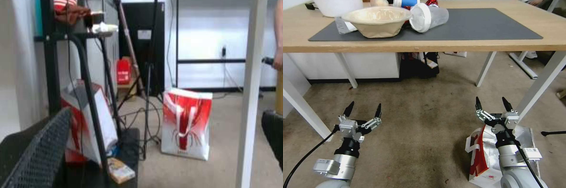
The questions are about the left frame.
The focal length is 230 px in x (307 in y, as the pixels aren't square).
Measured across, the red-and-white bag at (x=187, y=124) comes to 0.29 metres.
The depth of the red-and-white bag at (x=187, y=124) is 1.40 metres.
